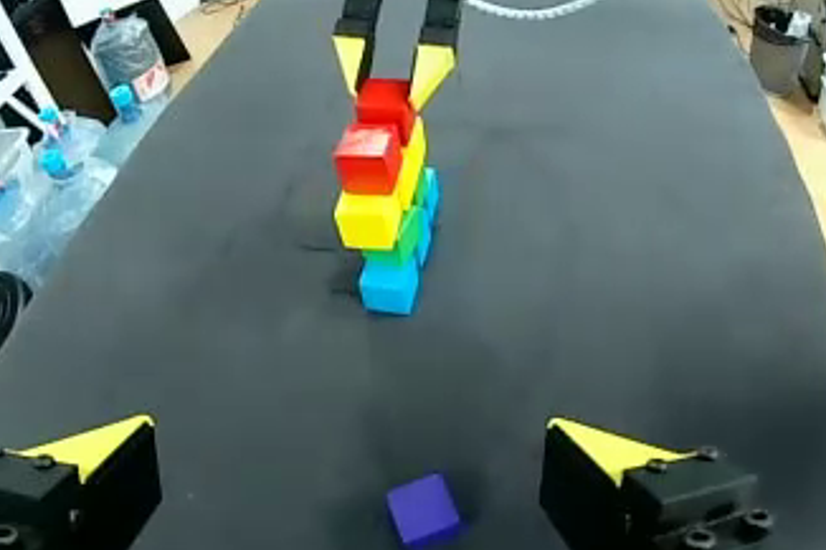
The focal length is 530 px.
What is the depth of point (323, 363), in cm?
34.2
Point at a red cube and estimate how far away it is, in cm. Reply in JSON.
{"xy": [368, 150], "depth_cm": 29.2}
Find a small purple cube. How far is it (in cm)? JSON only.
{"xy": [419, 505], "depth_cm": 24.1}
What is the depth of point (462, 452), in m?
0.282
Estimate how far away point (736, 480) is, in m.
0.060
